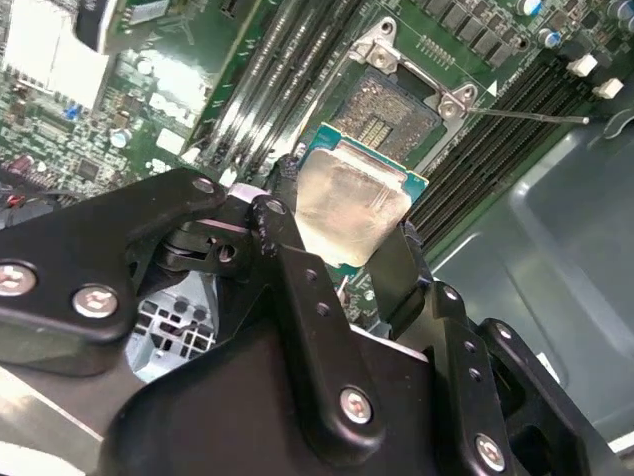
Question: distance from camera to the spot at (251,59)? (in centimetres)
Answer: 19.9 cm

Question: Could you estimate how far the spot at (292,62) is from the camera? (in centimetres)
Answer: 20.0 cm

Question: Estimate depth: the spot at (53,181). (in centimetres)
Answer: 24.4 cm

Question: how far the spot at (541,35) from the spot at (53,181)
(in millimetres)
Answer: 286 mm

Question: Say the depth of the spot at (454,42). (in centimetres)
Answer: 19.5 cm

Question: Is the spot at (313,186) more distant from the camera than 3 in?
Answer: yes

